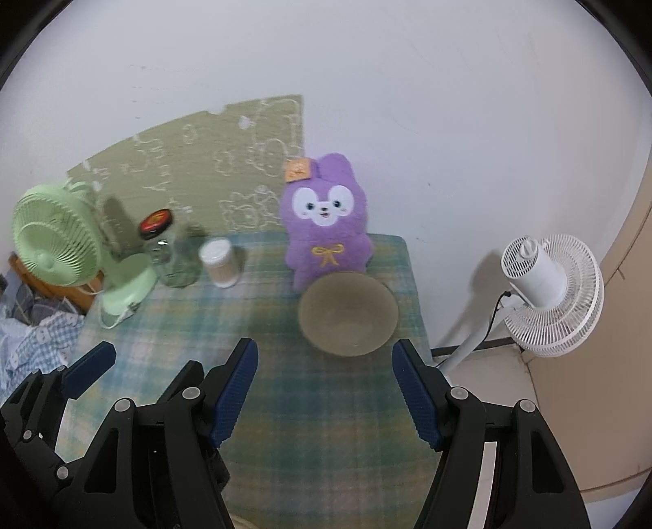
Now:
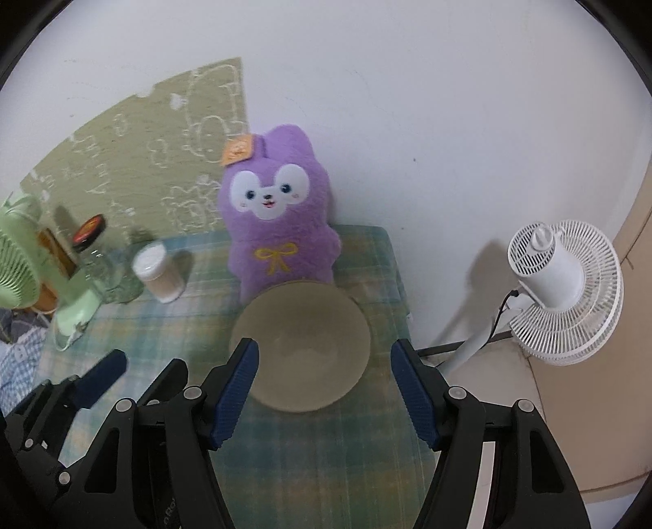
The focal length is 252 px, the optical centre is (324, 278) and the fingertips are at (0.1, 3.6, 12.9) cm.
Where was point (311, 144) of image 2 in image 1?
[352, 170]
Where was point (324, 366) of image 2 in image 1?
[364, 333]
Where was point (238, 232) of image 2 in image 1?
[298, 234]
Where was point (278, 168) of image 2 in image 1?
[331, 188]
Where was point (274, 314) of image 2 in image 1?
[328, 294]
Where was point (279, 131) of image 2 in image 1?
[329, 157]
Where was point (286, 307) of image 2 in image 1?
[337, 289]
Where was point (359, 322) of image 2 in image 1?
[391, 304]
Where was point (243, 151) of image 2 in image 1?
[302, 172]
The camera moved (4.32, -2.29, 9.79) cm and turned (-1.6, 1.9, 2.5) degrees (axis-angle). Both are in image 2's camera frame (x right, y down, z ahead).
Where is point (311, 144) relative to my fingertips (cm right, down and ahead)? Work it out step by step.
Same point in image 1: (352, 170)
Lens distortion: too large to triangulate
Depth by eye: about 28.2 cm
Right of the camera: about -1.6 cm
Down from the camera: about -16.8 cm
From the fingertips = (right, down, depth) - fingertips = (-1.6, -16.8, 28.2) - (0.1, 3.6, 12.9) = (-1.7, -20.4, 15.3) cm
Between the fingers? no
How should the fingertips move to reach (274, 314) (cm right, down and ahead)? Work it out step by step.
Same point in image 1: (328, 294)
Lens distortion: small
With the camera's turn undone = (328, 294) rotated by (1.6, -1.9, -2.5) degrees = (320, 287)
Parallax in x = 320 - 274 = 46 px
Pixels from centre = 320 - 324 = -4 px
Depth = (focal length * move right - pixels from centre * move ahead) / parallax = (252 * 4.32 - (-4) * 9.79) / 46 = (1088.64 - (-39.16)) / 46 = 1127.8 / 46 = 24.5 cm
Right of the camera = (x - centre x) * depth / focal length = (274 - 324) * 24.5 / 252 = -4.9 cm
Down from the camera = (y - centre y) * depth / focal length = (314 - 278) * 24.5 / 252 = 3.5 cm
From the fingertips = (right, down, depth) - fingertips = (-4.9, 3.5, 24.5) - (0.1, 3.6, 12.9) = (-5.0, -0.1, 11.6) cm
Between the fingers? no
